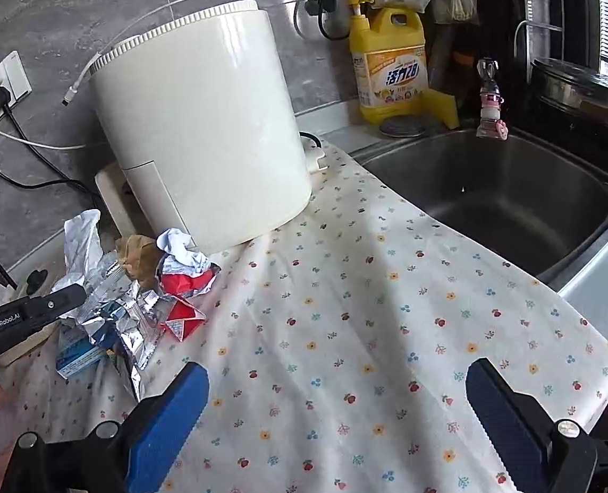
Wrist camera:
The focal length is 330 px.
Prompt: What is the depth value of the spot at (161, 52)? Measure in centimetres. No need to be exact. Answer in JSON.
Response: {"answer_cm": 23}

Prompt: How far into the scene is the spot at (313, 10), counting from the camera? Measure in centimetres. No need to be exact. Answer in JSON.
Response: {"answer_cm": 46}

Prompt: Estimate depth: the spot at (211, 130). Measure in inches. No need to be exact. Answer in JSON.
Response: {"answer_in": 11}

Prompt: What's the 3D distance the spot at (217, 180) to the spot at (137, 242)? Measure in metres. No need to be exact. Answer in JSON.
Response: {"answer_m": 0.12}

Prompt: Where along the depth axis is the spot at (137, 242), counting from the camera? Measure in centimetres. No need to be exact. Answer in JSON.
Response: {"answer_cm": 34}

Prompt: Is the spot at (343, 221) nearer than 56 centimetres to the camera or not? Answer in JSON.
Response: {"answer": true}

